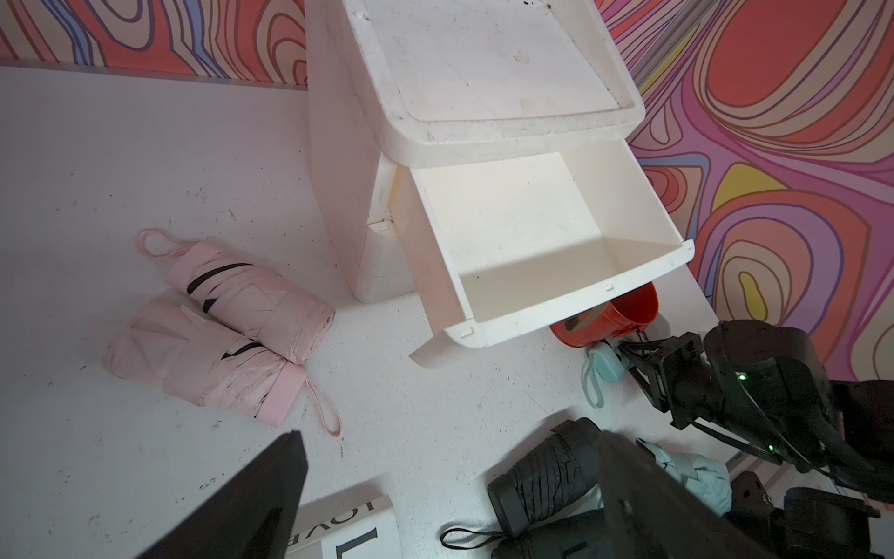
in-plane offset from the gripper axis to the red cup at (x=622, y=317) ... 218 millimeters to the right, 134 millimeters down.
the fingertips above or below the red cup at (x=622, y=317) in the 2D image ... Below.
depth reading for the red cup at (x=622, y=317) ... 393 millimeters.
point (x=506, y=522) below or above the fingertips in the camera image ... Below.
